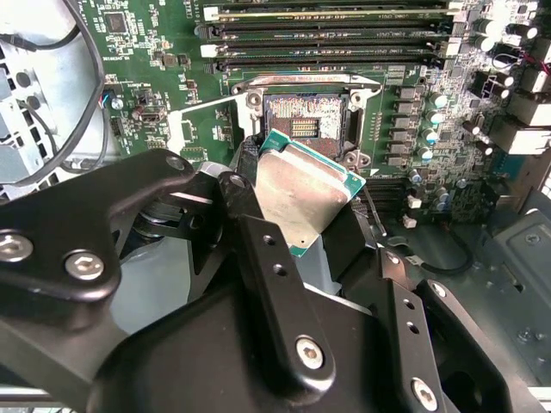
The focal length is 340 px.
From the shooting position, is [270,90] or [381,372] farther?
[270,90]

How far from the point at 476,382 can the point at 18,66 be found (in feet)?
1.024

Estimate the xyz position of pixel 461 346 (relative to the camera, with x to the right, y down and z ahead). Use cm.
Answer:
(5.2, 3.9, 9.4)

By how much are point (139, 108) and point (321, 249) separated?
0.174 m

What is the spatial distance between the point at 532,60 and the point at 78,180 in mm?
239

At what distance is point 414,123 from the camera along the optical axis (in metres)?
0.248

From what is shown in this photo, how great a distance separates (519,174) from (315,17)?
18.8 centimetres

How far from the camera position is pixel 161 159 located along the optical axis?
0.107 metres

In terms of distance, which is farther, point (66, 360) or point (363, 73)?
point (363, 73)

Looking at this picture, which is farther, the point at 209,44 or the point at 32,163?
the point at 209,44

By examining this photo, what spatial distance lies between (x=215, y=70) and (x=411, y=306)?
18.0 centimetres

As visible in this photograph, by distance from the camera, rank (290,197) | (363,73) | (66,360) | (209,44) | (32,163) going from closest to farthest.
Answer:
(66,360) → (290,197) → (32,163) → (209,44) → (363,73)

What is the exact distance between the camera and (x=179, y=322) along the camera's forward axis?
0.066 m

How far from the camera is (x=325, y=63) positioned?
0.734 feet

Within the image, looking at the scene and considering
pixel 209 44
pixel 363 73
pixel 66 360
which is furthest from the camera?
pixel 363 73

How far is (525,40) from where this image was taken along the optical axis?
212mm

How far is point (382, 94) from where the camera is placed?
23.7 centimetres

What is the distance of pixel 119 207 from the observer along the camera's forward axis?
0.272 feet

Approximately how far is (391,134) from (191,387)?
23.3cm

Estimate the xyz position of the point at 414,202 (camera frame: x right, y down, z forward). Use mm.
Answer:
(109, -2, 265)

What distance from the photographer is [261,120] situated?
9.62 inches

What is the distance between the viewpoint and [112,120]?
25.0 cm

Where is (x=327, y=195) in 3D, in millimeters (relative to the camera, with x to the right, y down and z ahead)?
(22, -4, 142)
